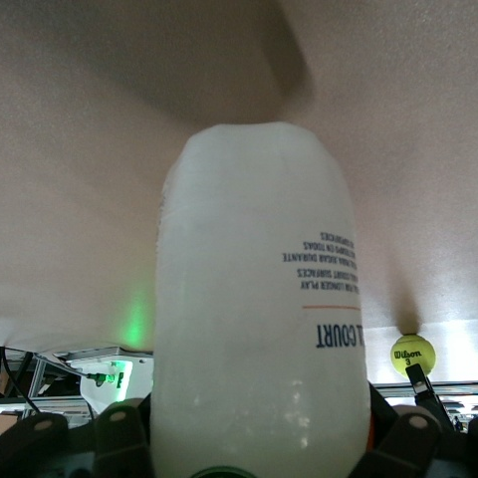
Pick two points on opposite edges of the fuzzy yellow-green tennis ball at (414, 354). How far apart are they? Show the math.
Physical span ~ 6.5 cm
Edges: (390, 357), (434, 353)
Span in the image = sqrt((434 - 390)**2 + (357 - 353)**2) = 44 px
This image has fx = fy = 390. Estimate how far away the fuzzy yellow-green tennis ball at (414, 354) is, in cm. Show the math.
Depth = focal length * physical span / span in the image = 390 * 6.5 / 44 = 57.6 cm
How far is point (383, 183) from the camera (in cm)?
22.9
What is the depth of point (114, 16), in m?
0.135
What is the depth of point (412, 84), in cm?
16.3
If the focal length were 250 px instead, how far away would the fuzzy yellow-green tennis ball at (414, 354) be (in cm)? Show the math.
Depth = focal length * physical span / span in the image = 250 * 6.5 / 44 = 36.9 cm
